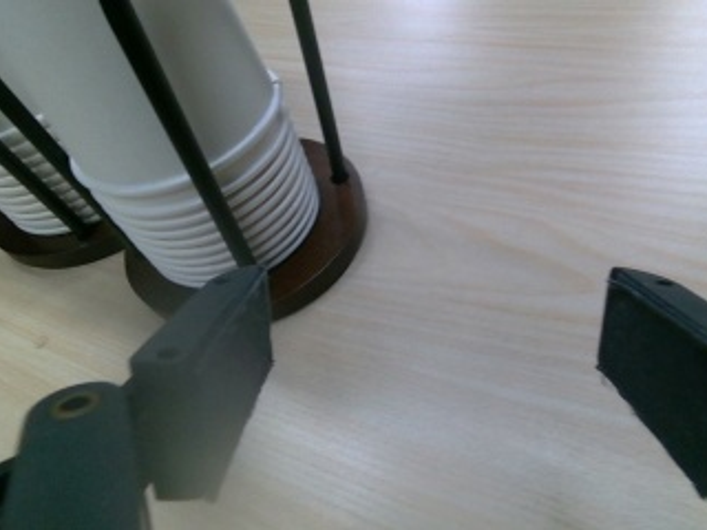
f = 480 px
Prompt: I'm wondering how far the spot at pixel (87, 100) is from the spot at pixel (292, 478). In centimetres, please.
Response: Estimated: 12.3cm.

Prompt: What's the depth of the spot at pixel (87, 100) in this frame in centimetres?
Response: Roughly 13.4cm.

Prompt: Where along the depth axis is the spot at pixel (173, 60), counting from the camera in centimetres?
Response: 13.0cm or so.

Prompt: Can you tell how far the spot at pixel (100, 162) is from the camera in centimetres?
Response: The camera is 15.1cm from the spot at pixel (100, 162).

